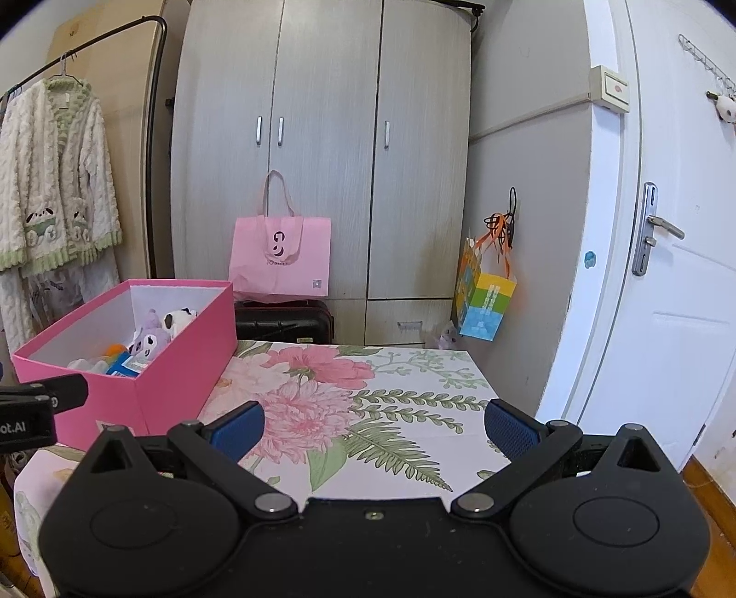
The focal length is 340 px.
Prompt: Is it point x=618, y=81 or point x=545, y=311 that's closer to the camera? Tell me briefly.
Response: That's point x=618, y=81.

Prompt: Give an estimate of the distance between point x=618, y=81 and point x=607, y=163. Tell me briefly.
Response: Roughly 19.8 centimeters.

Prompt: In terms of distance from the camera, does point x=607, y=163 exceed point x=473, y=131?
Response: Nope

Prompt: What is the direct line distance between point x=545, y=311 and point x=95, y=214? Tell me briefly.
Response: Close to 142.9 centimeters.

Prompt: Could you tell me how far apart point x=86, y=289 and point x=299, y=487 really are? Tell me briefly.
Response: Straight line: 128.8 centimeters.

Prompt: Estimate how far from the lens point x=95, y=214 is. Tell me briefly.
Response: 85.9 centimeters, roughly.

Prompt: How far into the scene is point x=86, y=289, counting from the camera? Tell me briefly.
Response: Close to 97.8 centimeters.

